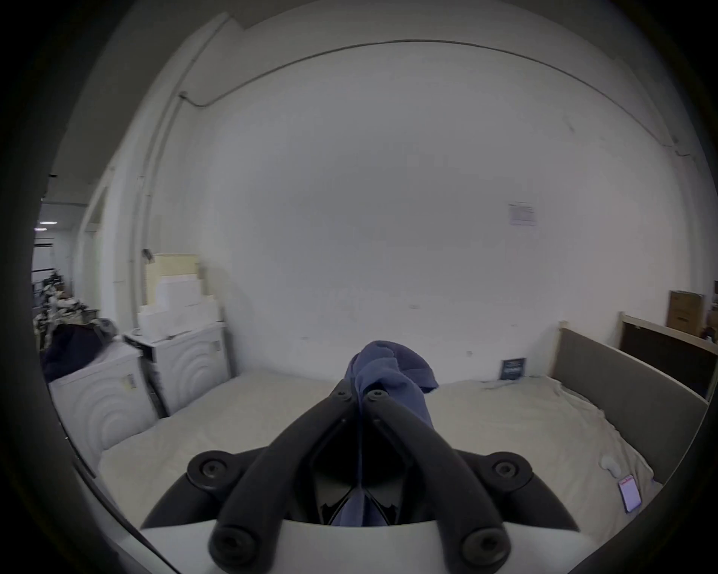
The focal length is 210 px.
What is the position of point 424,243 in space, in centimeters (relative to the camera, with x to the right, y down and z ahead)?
(34.5, -23.1, 107.9)

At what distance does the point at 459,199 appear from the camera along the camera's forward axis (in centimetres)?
101.7

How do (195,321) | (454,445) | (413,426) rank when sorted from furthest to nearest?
(195,321) > (454,445) > (413,426)

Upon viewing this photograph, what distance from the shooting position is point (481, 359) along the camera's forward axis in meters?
1.049

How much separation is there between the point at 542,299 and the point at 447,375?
0.725 meters

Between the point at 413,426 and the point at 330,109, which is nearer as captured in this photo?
the point at 413,426

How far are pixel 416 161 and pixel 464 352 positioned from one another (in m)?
1.117

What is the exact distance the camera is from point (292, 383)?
1157 millimetres

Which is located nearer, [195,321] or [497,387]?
[497,387]

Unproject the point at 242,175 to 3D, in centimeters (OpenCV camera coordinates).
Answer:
(-86.0, -82.6, 129.2)

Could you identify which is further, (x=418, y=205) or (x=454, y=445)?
(x=418, y=205)

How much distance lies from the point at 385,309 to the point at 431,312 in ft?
0.805

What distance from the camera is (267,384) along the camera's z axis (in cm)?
111.1

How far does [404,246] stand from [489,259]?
18.72 inches

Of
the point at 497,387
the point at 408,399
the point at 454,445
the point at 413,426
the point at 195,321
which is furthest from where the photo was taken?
the point at 195,321

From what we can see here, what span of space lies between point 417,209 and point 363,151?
482 mm

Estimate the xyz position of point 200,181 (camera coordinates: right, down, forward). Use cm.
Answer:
(-140.4, -93.2, 139.0)

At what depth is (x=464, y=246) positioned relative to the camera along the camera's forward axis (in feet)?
3.395

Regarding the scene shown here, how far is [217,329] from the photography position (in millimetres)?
1200

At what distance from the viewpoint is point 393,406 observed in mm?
78

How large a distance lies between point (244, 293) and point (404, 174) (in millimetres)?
1266

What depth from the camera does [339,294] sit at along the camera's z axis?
1192 millimetres

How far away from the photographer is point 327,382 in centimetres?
119.5
